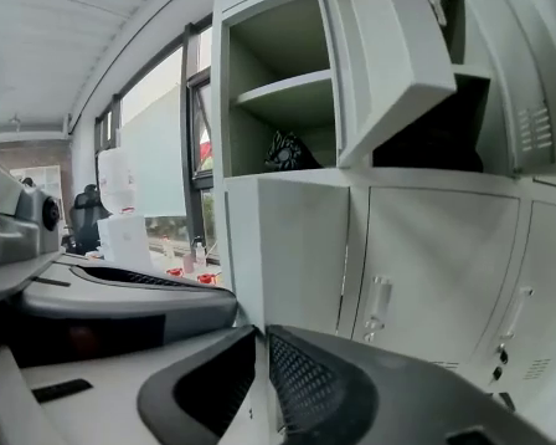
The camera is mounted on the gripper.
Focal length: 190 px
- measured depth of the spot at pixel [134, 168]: 45in
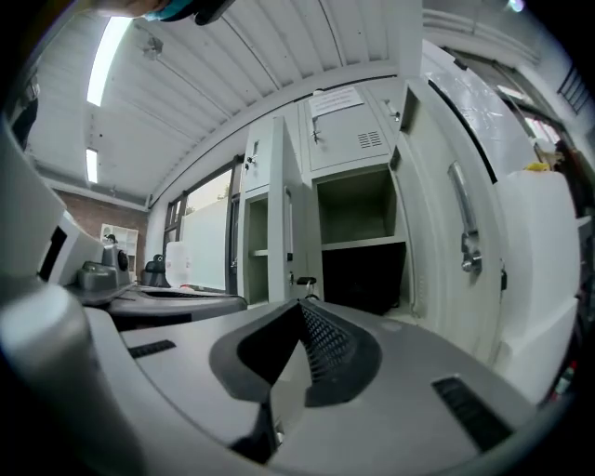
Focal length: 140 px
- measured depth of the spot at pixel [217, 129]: 62in
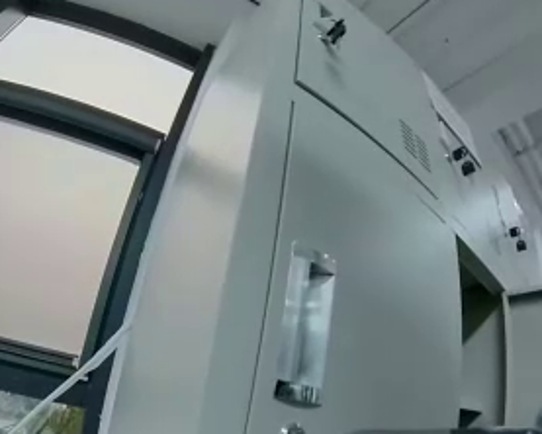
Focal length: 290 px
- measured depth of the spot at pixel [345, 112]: 13in
